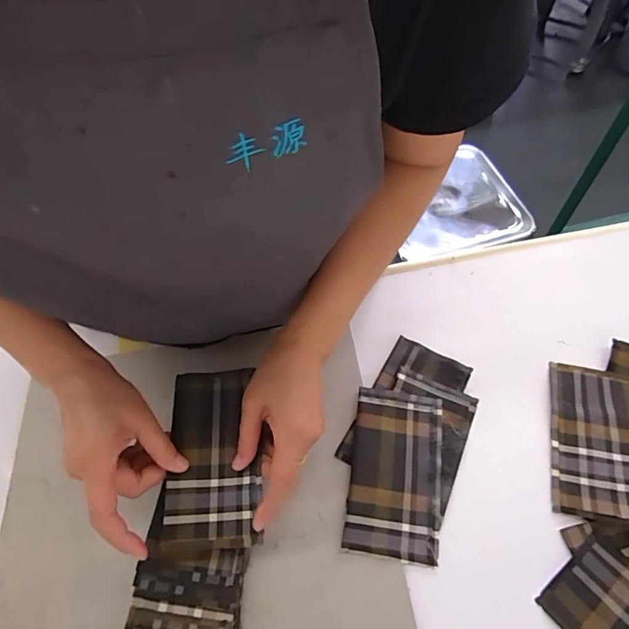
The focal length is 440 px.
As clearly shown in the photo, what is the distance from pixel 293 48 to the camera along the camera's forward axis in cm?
17.3

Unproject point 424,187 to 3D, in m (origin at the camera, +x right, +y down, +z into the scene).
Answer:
(0.093, -0.107, 0.368)

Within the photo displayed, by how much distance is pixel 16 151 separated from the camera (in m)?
0.183

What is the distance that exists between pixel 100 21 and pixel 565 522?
1.580ft

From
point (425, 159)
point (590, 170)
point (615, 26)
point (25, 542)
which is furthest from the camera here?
point (615, 26)

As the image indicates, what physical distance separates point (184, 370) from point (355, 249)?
28.9cm

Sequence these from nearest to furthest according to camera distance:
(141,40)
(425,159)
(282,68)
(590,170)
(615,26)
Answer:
1. (141,40)
2. (282,68)
3. (425,159)
4. (590,170)
5. (615,26)

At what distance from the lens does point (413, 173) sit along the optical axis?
361 mm

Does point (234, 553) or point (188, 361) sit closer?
point (234, 553)

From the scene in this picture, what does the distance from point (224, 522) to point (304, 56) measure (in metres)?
0.346

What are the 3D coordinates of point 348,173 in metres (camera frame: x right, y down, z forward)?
(0.018, -0.075, 0.233)

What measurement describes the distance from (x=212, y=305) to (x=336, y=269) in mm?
110

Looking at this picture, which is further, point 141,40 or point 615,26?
point 615,26

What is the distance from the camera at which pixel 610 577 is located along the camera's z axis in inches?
14.48

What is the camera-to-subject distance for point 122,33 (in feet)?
0.499

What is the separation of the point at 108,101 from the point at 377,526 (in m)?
0.382

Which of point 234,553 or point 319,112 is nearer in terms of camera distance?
point 319,112

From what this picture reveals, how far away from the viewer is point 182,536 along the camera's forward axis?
35.8 cm

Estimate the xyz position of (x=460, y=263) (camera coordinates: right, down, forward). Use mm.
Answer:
(180, -63, 540)

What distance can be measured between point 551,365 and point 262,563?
1.164 ft

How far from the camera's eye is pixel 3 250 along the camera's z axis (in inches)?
9.07

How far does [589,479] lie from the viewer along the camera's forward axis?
1.332 ft

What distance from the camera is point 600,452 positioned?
417mm
